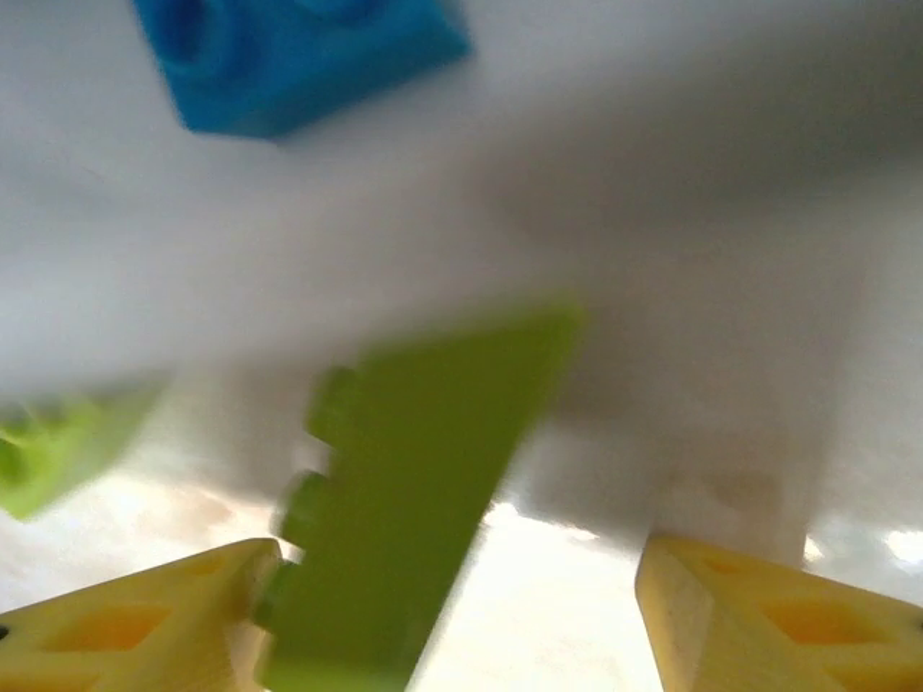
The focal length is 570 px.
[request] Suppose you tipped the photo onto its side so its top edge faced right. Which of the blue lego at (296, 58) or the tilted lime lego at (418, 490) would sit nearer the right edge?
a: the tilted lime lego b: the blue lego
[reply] b
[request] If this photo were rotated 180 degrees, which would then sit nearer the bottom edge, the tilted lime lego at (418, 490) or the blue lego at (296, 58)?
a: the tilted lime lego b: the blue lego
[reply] b
